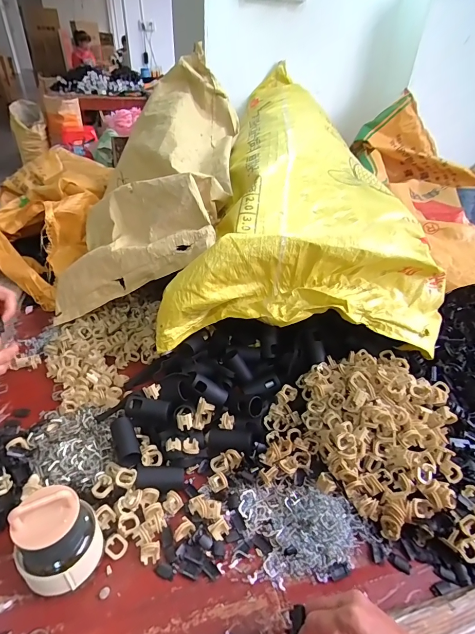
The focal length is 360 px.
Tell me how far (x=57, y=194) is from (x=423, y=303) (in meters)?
0.842

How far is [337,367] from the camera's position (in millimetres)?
579

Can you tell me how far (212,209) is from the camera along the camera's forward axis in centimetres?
67.1

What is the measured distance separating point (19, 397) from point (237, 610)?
45.8cm

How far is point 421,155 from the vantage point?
1.053 meters

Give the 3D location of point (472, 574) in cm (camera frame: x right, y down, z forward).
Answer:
(26.9, 29.4, 41.1)

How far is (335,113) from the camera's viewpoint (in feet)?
3.952

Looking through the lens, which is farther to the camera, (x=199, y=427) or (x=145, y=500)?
(x=199, y=427)

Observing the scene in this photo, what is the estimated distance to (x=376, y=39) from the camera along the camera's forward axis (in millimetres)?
1044

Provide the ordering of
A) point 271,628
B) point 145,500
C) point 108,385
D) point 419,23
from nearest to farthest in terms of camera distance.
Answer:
point 271,628, point 145,500, point 108,385, point 419,23

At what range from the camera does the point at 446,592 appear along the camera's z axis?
40.0 centimetres

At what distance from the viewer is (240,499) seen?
47.4 centimetres

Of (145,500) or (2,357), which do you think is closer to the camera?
(145,500)

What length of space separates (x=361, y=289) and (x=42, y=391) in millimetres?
561

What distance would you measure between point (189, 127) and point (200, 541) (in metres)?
0.808

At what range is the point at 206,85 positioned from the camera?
2.729 ft

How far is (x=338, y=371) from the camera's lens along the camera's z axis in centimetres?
57.3

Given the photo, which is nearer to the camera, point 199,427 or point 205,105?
point 199,427

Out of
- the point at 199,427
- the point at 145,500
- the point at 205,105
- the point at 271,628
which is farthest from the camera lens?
the point at 205,105

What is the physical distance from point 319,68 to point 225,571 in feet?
4.600

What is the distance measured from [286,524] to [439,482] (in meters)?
0.204

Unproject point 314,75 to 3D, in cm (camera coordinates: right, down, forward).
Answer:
(26.3, -81.9, 121.8)

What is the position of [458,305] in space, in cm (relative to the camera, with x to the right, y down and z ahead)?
(42.1, -2.2, 68.5)
